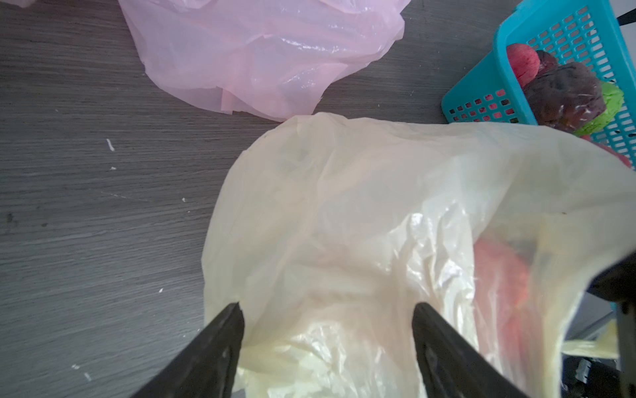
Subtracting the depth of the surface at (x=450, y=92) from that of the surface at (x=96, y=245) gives -12.0 centimeters.
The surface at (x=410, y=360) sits 9.9 centimeters from the camera.
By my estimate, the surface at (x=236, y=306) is 9.2 centimeters from the camera.
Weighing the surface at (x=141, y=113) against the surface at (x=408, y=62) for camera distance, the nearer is the surface at (x=141, y=113).
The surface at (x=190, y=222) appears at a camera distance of 19.7 centimeters.
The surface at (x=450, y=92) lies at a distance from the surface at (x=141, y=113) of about 34.5 centimeters.
